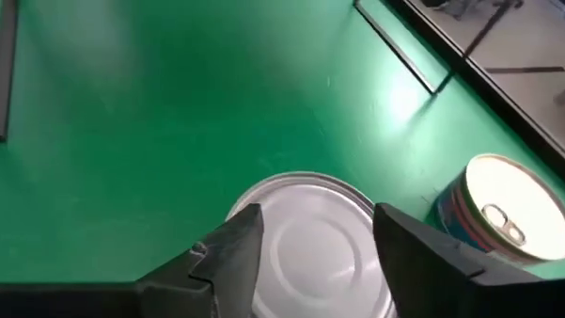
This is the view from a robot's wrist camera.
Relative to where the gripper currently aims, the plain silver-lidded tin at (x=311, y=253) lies 0.2 centimeters left and 3.4 centimeters down.
